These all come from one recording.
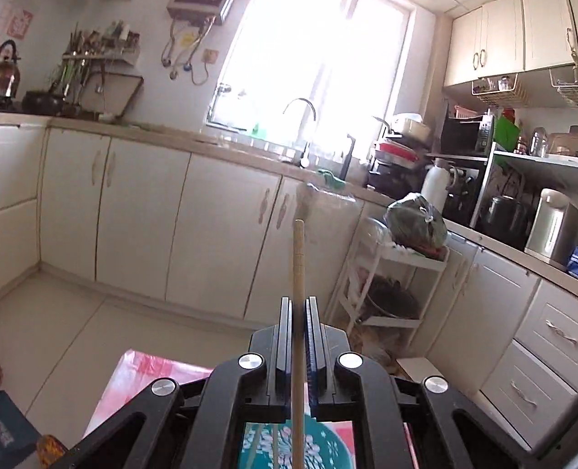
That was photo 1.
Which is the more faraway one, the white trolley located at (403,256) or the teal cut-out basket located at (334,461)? The white trolley.
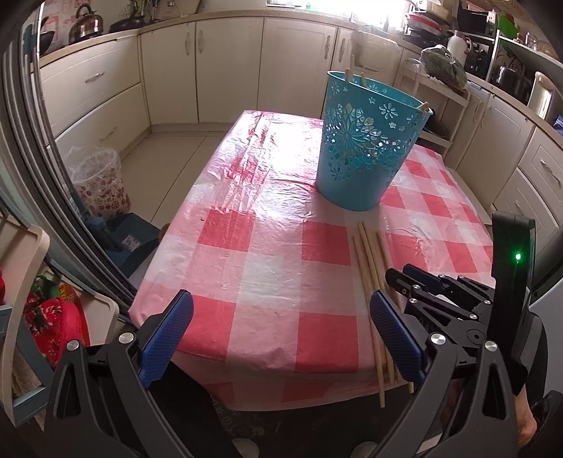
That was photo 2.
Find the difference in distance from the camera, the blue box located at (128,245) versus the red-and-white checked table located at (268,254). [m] 0.451 m.
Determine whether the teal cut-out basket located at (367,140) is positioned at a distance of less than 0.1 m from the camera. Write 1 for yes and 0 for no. 0
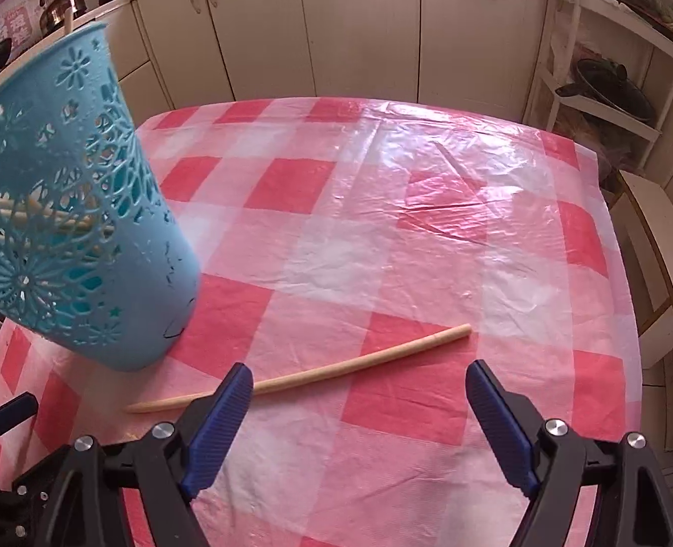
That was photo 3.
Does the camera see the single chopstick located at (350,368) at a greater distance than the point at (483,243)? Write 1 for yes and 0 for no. 0
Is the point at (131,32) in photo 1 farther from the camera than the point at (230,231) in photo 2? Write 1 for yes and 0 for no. 1
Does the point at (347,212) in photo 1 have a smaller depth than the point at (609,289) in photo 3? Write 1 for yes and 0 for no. 0
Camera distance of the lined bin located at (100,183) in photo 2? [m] 0.579 m.
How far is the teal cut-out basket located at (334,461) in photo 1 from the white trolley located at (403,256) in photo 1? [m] 0.865 m.
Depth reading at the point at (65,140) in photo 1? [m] 0.877 m.
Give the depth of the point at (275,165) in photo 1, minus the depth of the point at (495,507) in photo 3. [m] 0.975 m.
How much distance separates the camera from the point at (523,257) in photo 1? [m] 0.678 m.
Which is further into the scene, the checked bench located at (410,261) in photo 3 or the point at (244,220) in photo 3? The point at (244,220) in photo 3.
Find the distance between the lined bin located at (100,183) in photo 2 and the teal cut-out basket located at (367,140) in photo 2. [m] 0.833 m.
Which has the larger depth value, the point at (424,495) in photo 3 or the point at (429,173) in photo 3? The point at (429,173) in photo 3.
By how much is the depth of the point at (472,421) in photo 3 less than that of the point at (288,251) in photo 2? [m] 0.111 m.
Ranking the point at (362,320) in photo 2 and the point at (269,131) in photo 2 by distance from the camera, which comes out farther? The point at (269,131) in photo 2.
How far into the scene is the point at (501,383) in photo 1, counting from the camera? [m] 0.623 m.
